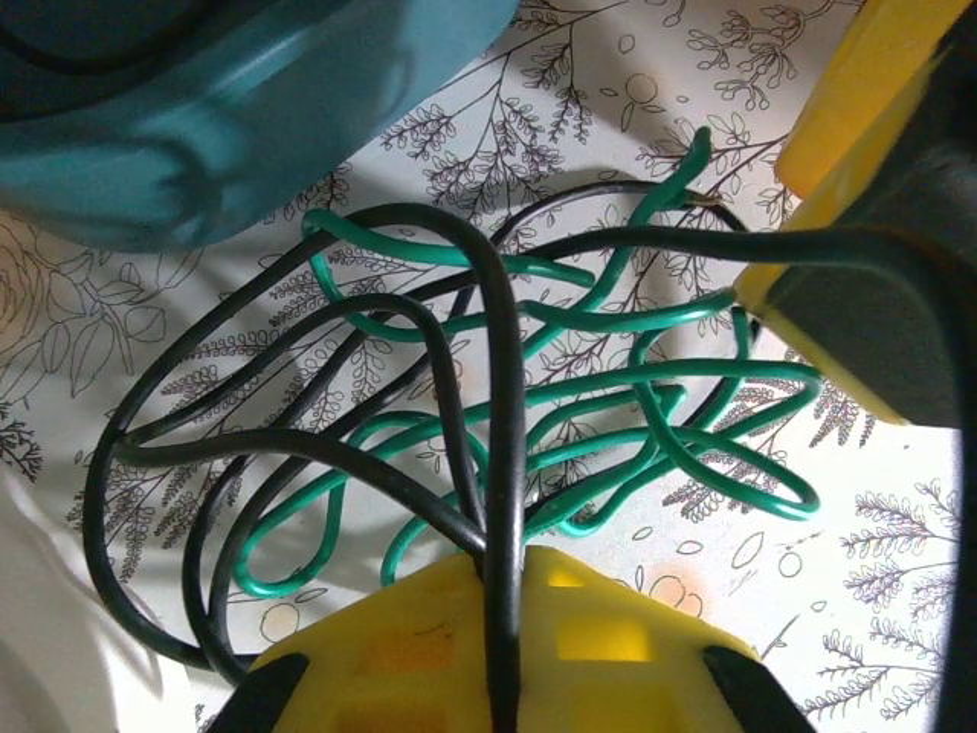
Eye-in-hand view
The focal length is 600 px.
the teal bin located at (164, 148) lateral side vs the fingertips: Left.
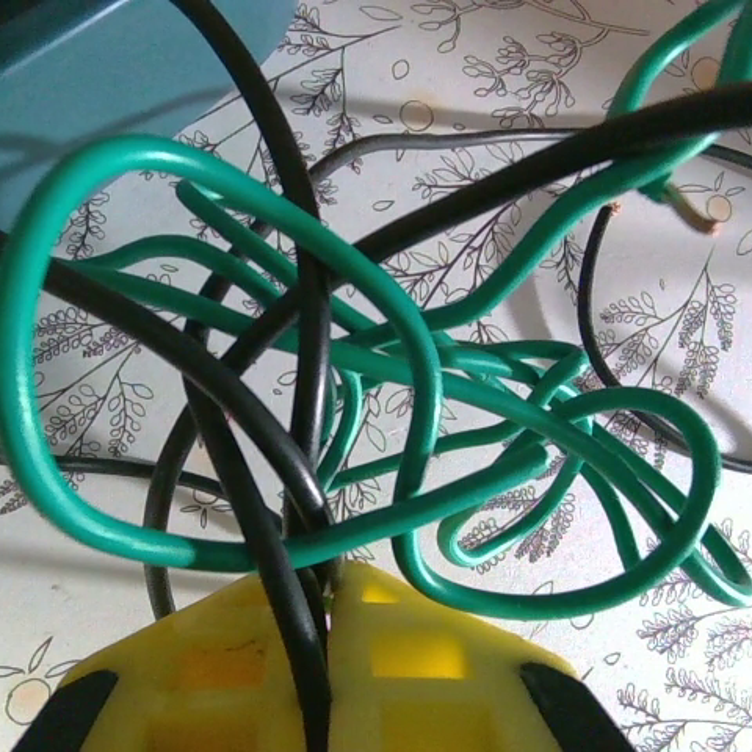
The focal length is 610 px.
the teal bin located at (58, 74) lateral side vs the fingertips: Left.
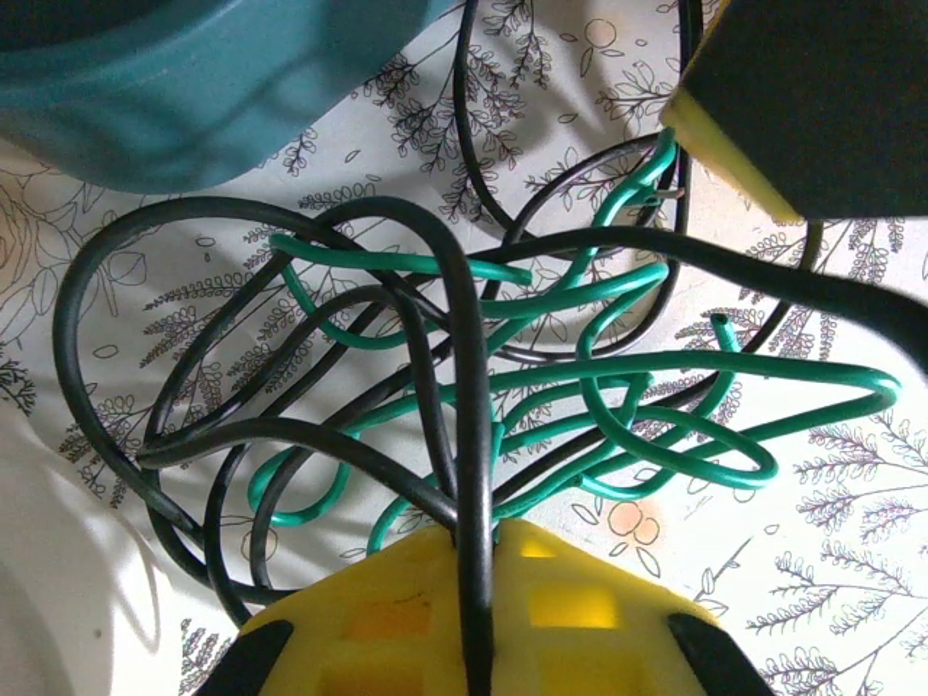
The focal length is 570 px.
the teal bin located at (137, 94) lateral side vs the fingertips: Left.
